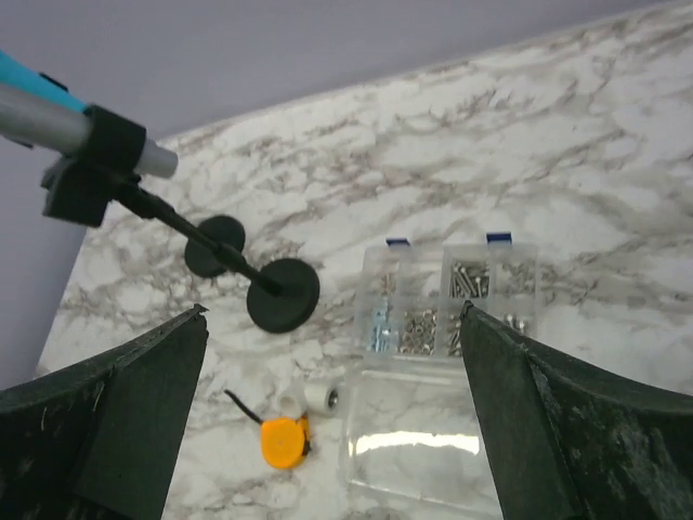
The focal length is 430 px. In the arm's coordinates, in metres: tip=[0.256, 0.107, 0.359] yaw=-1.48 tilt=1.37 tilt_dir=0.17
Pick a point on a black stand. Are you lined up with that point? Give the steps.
Black stand: pixel (82, 183)
Going straight down, the gripper lands at: (474, 425)
Offset right in the image ≈ -0.231 m
Offset up in the image ≈ 0.158 m
Image right, in the arm's axes = (cos(yaw), sin(yaw)) = (cos(-1.48), sin(-1.48)) = (0.091, -0.996)
Image up, in the arm's axes = (-sin(yaw), cos(yaw)) = (0.996, 0.091)
Move = offset right × image right + offset up × image up = -0.231 × (0.091, -0.996) + 0.158 × (0.996, 0.091) = (0.136, 0.244) m
New position = tip + move = (0.256, 0.107) + (0.136, 0.244) = (0.392, 0.351) m
Length of the move = √(0.136² + 0.244²) = 0.279 m
Lined up (within 0.02 m)? 0.279 ≥ 0.02, so no
